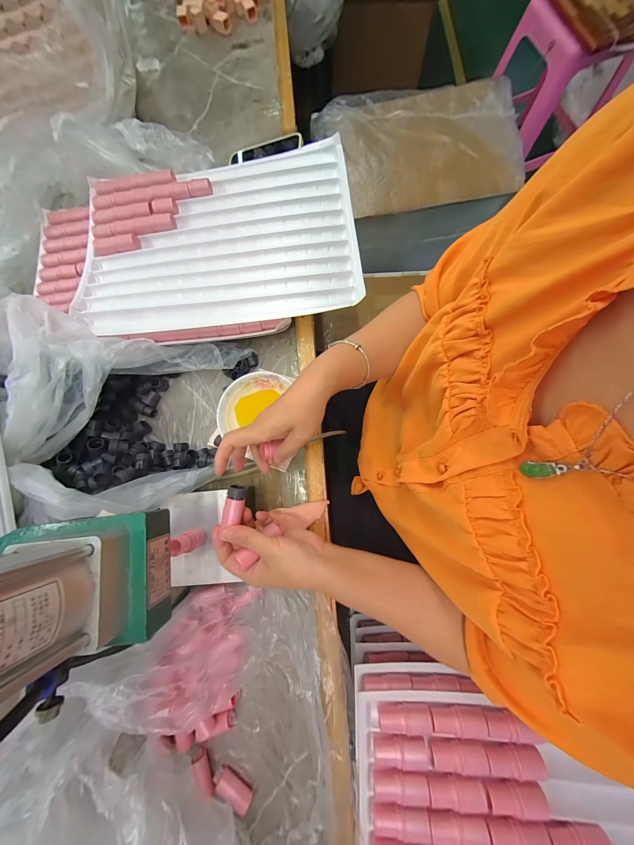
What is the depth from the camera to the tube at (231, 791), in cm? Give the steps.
Edge pixels: (215, 774), (250, 806)
Actual span parallel to the image plane ≈ 6.0 cm
Span in the image = √((250 − 215)² + (806 − 774)²) = 47 px
Focal length ≈ 280 px
Depth = focal length × actual span ÷ span in the image = 280 × 6.0 ÷ 47 = 35.7 cm
